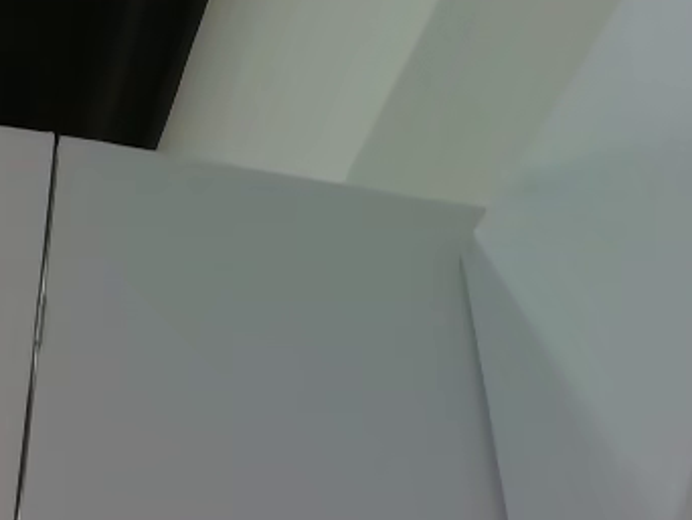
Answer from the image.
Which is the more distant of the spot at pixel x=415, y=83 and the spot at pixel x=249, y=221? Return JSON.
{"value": "spot at pixel x=415, y=83"}
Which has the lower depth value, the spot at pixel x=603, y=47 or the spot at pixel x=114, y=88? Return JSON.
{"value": "spot at pixel x=603, y=47"}
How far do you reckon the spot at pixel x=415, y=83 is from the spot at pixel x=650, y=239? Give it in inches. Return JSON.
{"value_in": 29.2}
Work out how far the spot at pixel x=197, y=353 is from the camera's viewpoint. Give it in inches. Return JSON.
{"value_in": 35.4}
